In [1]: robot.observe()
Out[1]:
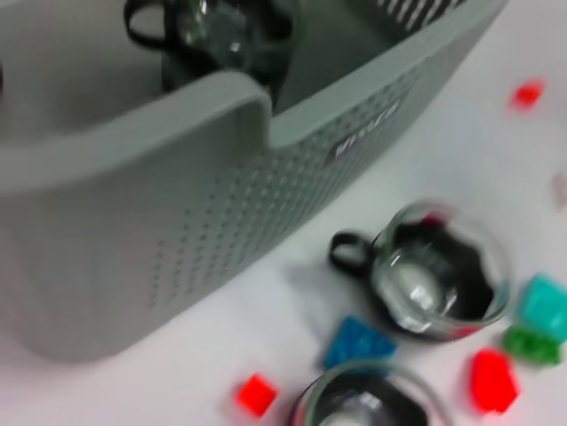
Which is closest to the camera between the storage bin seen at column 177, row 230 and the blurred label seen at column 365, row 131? The storage bin
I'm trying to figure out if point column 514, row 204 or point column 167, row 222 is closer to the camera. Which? Point column 167, row 222
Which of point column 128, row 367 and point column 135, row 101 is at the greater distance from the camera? Point column 135, row 101
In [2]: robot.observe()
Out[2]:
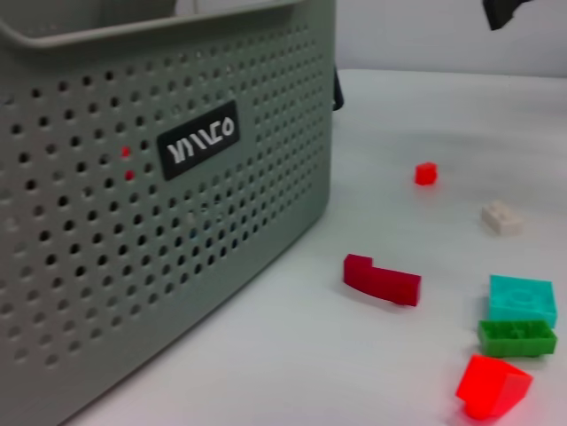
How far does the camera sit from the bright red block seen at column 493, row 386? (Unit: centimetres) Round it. About 22 cm
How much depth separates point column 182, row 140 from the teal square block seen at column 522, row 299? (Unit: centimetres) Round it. About 4 cm
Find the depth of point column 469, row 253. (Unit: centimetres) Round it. About 36 cm
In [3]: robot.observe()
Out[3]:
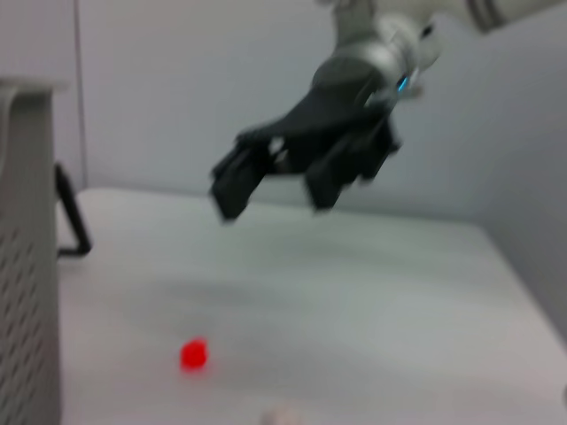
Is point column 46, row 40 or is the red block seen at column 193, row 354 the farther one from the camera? Point column 46, row 40
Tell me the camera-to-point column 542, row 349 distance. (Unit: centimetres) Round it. About 43 cm
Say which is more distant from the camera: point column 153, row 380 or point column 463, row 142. Point column 463, row 142
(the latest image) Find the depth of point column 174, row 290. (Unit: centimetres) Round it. About 50 cm
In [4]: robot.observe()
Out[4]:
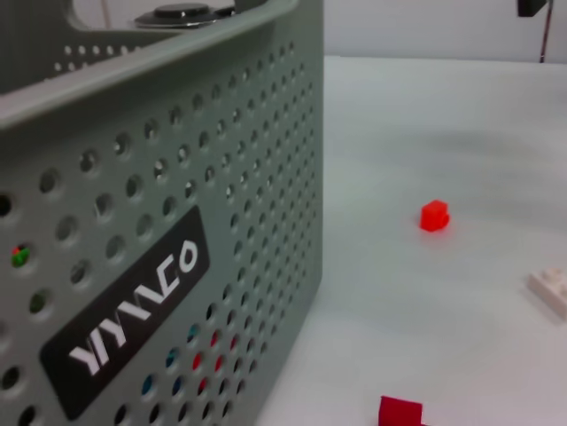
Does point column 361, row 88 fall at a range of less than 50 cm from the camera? Nope
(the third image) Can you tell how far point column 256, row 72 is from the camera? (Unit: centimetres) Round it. About 79 cm
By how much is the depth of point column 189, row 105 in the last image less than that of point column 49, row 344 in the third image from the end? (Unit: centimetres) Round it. 8 cm
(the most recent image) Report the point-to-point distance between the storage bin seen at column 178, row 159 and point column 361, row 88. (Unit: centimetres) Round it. About 55 cm
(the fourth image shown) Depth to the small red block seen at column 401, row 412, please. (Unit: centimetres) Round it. About 21 cm
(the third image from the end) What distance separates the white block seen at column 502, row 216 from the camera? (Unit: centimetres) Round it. About 38 cm
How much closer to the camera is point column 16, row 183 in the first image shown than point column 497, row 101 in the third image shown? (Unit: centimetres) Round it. 64 cm
